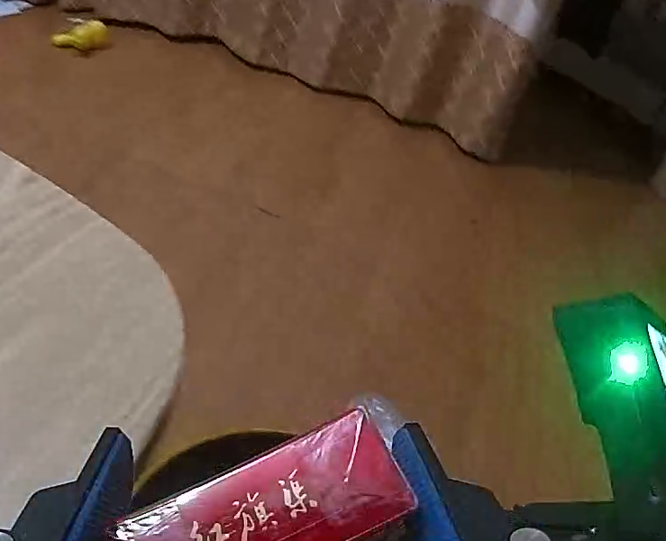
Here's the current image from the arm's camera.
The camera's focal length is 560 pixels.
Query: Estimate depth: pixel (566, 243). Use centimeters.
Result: roughly 143.5 centimeters
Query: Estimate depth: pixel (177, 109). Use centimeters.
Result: roughly 132.2 centimeters
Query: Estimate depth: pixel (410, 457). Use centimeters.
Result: roughly 10.5 centimeters
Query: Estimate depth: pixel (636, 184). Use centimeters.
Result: roughly 210.1 centimeters
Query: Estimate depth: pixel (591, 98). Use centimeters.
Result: roughly 253.6 centimeters
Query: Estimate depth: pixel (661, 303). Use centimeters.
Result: roughly 138.1 centimeters
